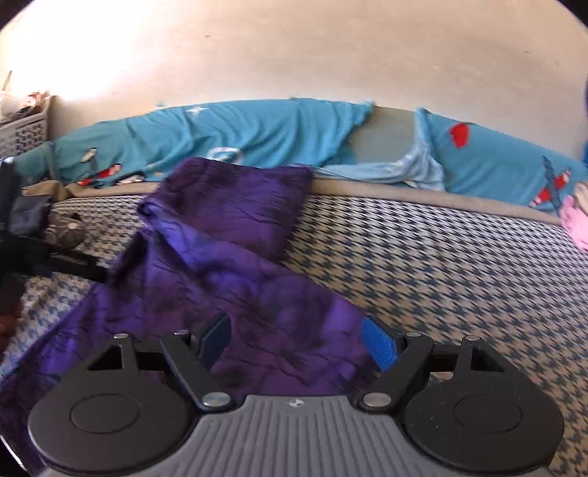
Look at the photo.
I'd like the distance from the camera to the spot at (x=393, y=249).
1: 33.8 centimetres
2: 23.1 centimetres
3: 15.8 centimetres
1
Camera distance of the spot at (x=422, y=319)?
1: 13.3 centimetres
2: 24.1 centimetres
2
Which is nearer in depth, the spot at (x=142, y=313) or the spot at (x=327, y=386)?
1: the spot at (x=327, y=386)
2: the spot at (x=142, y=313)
1
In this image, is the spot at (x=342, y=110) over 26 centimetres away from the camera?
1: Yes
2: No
1
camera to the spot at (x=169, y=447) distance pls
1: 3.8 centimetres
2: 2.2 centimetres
1
